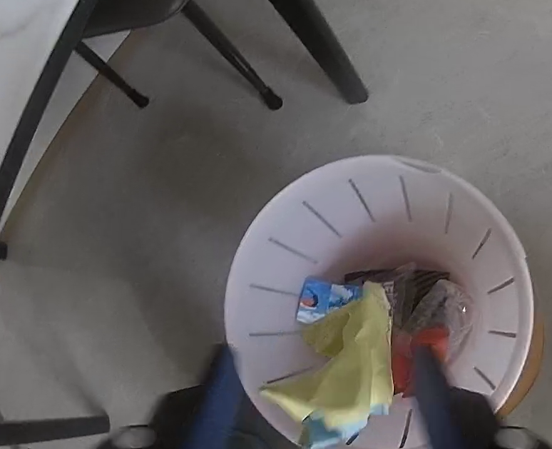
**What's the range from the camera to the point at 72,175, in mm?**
Roughly 1268 mm from the viewpoint.

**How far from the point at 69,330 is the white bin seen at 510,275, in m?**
I get 1.180 m.

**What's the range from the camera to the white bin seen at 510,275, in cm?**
Roughly 31.5 cm from the viewpoint.

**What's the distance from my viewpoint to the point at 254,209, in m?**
About 0.994 m from the camera.

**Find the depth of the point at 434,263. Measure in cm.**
The point at 434,263 sits about 49.1 cm away.

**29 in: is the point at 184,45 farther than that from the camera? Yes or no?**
Yes.

